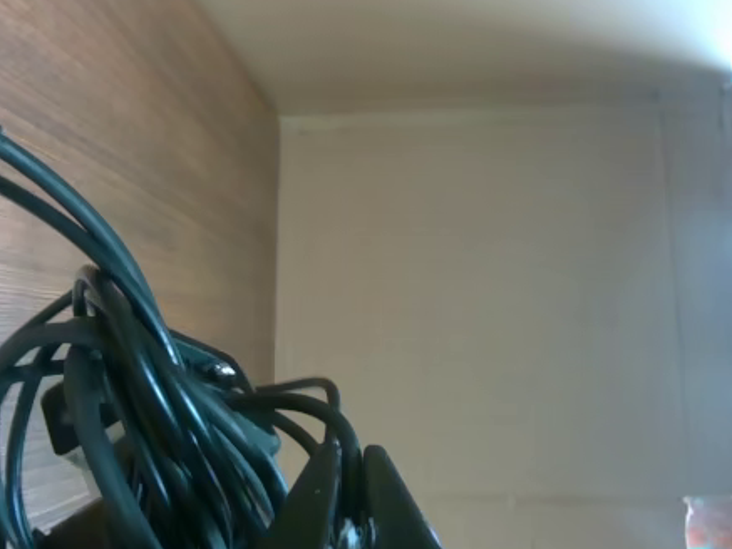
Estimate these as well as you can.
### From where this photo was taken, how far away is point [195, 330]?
Around 61.5 cm

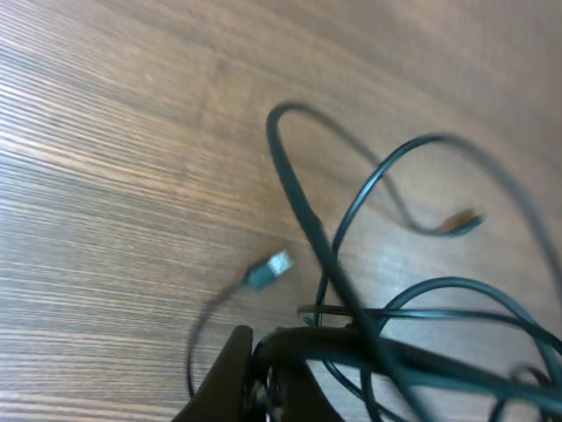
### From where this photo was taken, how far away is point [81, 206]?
Around 20.8 cm

